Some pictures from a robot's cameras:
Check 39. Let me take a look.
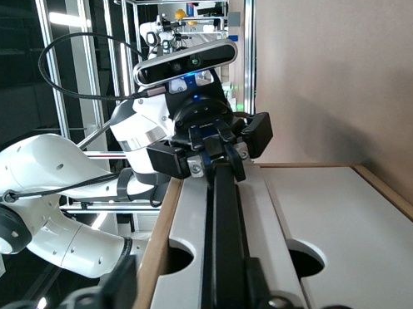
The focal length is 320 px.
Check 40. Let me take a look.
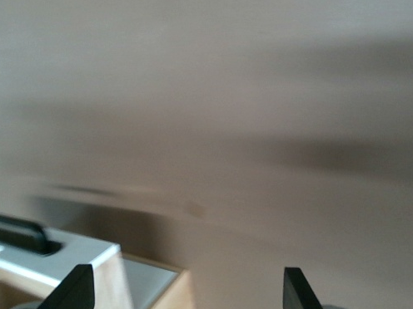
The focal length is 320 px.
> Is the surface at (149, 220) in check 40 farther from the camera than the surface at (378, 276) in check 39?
yep
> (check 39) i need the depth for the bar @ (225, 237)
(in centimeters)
roughly 16.1cm
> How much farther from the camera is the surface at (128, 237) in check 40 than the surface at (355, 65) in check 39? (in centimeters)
20.5cm
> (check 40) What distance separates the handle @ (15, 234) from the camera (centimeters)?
roughly 42.7cm
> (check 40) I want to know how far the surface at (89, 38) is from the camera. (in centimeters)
roughly 45.9cm
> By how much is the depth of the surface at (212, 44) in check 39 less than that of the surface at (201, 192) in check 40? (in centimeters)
12.4cm
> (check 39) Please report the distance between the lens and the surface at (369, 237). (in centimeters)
roughly 21.6cm
